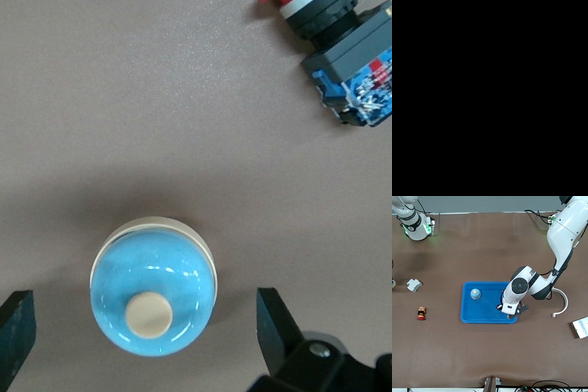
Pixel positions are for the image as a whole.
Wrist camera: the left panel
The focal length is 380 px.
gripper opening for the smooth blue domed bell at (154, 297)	6 cm
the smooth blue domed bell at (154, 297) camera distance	16 cm
